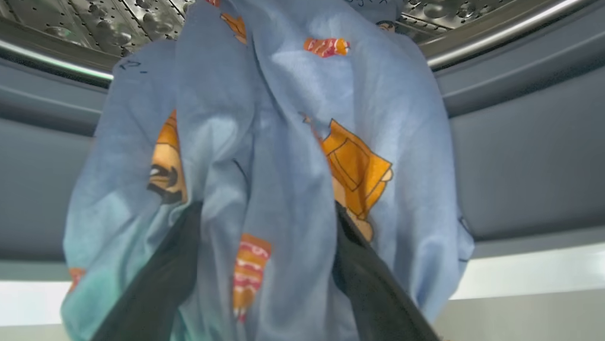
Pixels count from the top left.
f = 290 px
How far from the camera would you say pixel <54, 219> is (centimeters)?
~9.3 cm
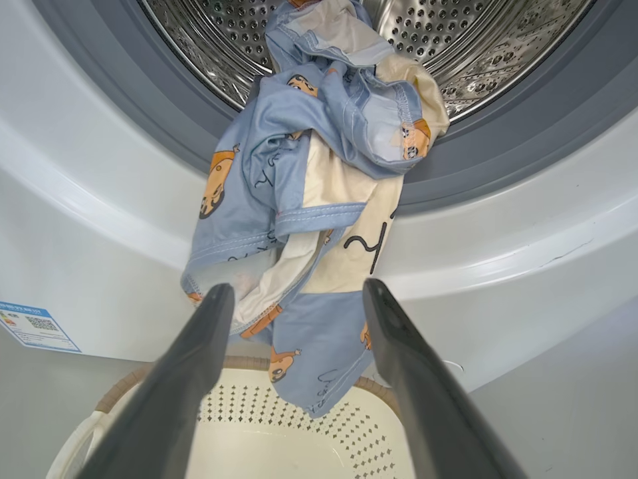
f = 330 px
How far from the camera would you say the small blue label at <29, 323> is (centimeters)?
~31.7 cm
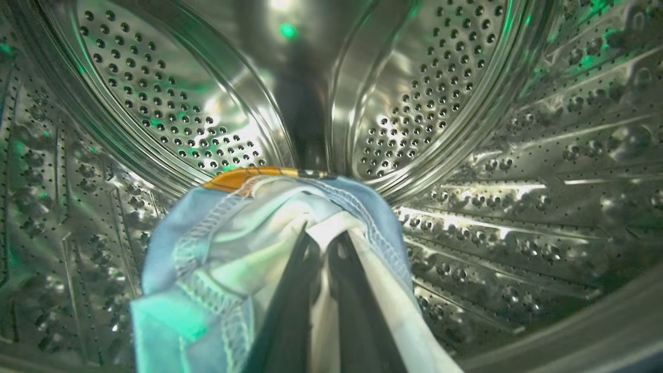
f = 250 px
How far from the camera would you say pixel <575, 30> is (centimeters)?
~22.5 cm
